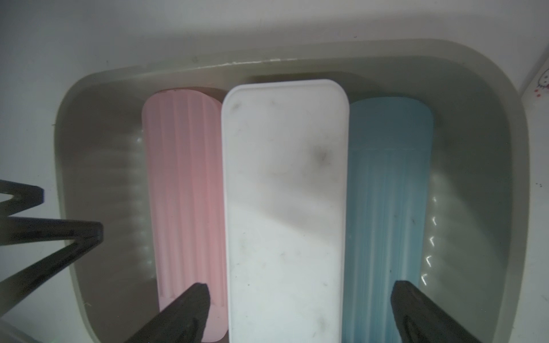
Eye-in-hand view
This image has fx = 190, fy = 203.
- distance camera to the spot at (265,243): 13.4 cm
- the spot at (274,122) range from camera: 12.5 cm
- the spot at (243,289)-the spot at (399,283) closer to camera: the spot at (399,283)
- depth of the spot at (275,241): 13.2 cm
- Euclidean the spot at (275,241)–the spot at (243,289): 4.5 cm
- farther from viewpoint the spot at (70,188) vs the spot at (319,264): the spot at (70,188)
